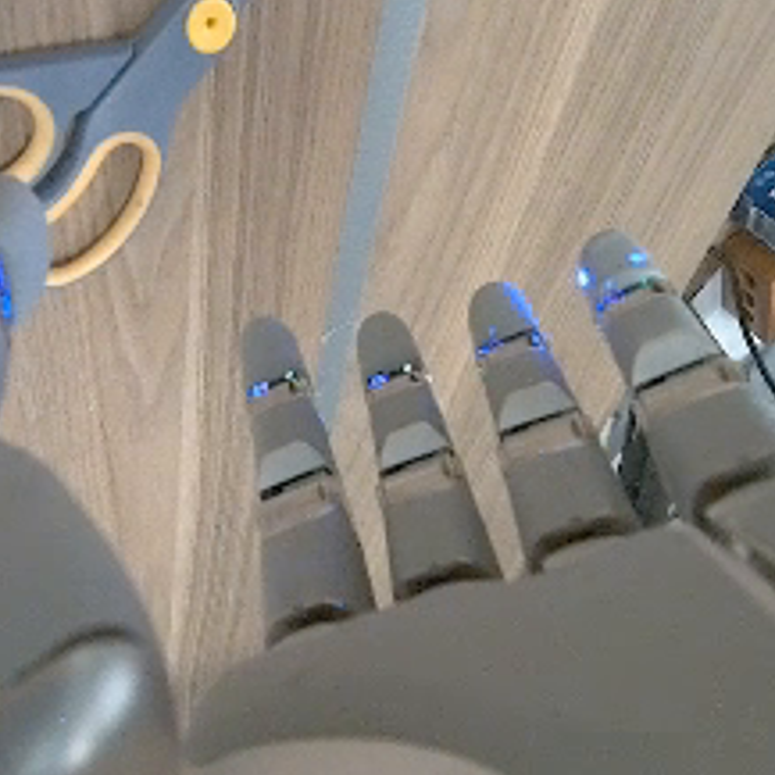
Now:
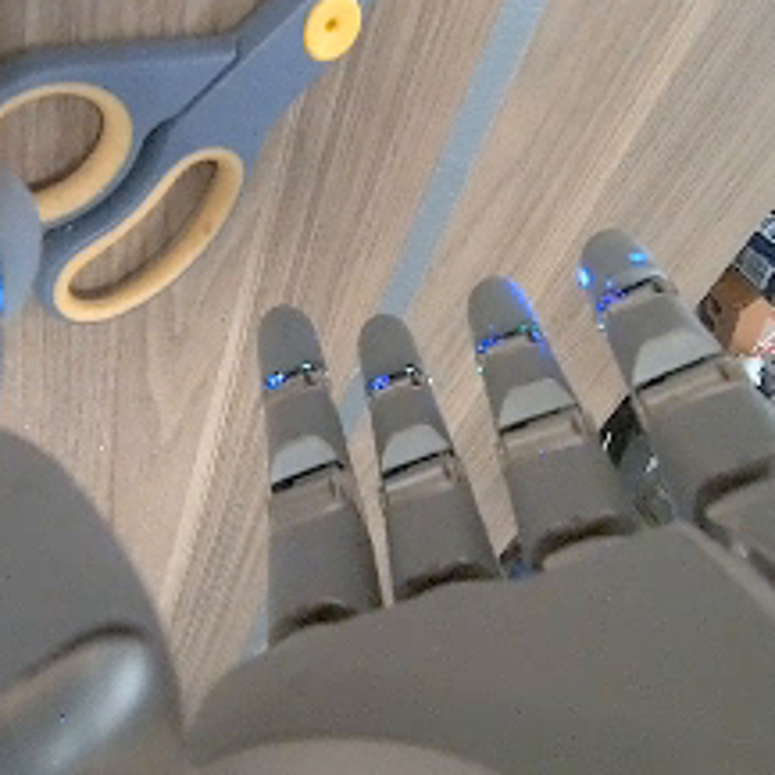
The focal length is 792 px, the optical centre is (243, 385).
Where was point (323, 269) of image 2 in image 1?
[267, 239]
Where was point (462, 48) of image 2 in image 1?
[356, 34]
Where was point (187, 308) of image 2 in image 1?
[145, 278]
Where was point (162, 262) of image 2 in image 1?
[110, 234]
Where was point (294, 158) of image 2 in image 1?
[215, 140]
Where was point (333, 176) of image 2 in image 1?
[257, 155]
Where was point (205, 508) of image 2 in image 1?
[200, 471]
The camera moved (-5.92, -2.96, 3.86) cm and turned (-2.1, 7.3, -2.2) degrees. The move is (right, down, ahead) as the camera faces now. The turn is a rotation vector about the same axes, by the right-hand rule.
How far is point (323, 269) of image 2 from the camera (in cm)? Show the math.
Same point in image 1: (267, 239)
Lens distortion: small, but non-square pixels can throw off triangulation
Depth by eye: about 29.3 cm
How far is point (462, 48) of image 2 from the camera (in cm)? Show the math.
Same point in image 1: (356, 34)
Lens distortion: small, but non-square pixels can throw off triangulation
Depth by eye: about 24.7 cm
